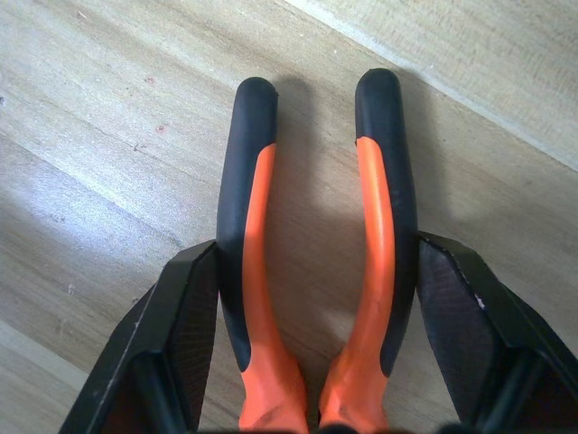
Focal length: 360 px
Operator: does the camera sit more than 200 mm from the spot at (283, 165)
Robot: No
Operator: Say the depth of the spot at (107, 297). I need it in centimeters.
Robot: Approximately 11.7 cm
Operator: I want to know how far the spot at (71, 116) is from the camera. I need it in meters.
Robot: Approximately 0.113 m
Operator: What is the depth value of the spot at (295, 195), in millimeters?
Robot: Approximately 110 mm
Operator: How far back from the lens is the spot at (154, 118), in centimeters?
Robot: Approximately 11.2 cm
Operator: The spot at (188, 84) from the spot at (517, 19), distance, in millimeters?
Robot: Approximately 100 mm
